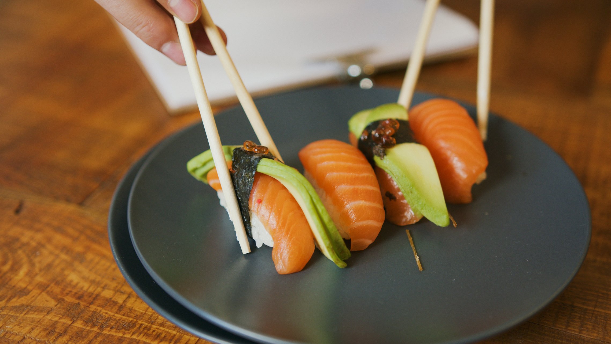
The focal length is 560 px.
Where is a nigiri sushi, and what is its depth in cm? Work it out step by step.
Pixel: (275, 206)
Opposite edges: (206, 151), (342, 267)
Apparent size = √((342 - 206)² + (267 - 151)²) = 179 px
True size ≈ 8.6 cm
Distance = focal length · true size / apparent size = 560 · 8.6 / 179 = 26.9 cm
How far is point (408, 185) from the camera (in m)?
0.28
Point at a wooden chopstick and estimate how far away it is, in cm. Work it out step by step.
Pixel: (212, 134)
Opposite edges: (178, 18), (245, 253)
Apparent size = √((245 - 178)² + (253 - 18)²) = 244 px
True size ≈ 11.8 cm
Distance = focal length · true size / apparent size = 560 · 11.8 / 244 = 27.1 cm
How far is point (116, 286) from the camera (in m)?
0.28
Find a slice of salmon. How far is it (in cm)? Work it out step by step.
Pixel: (345, 189)
Opposite edges: (319, 141), (373, 240)
Apparent size = √((373 - 319)² + (240 - 141)²) = 113 px
True size ≈ 5.7 cm
Distance = focal length · true size / apparent size = 560 · 5.7 / 113 = 28.2 cm
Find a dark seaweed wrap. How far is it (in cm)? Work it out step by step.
Pixel: (245, 179)
Opposite edges: (246, 150), (248, 235)
Apparent size = √((248 - 246)² + (235 - 150)²) = 85 px
True size ≈ 4.2 cm
Distance = focal length · true size / apparent size = 560 · 4.2 / 85 = 27.7 cm
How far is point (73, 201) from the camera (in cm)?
34.4
